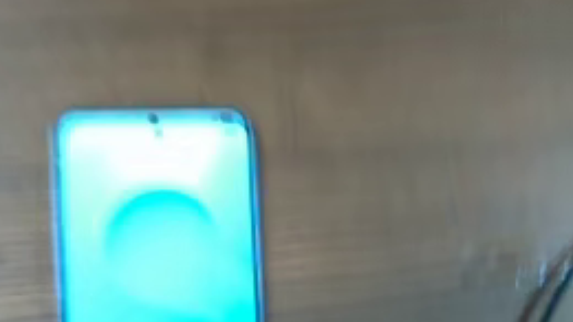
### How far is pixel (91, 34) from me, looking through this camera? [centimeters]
26.6 centimeters or so.

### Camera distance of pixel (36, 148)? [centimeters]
Maybe 25.6 centimeters.

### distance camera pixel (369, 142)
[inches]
Somewhere near 11.3 inches.

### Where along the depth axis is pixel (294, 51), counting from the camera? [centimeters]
Somewhere near 28.5 centimeters.

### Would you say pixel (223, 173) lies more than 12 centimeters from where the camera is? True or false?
true

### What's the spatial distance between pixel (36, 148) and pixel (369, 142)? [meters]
Roughly 0.126 meters.

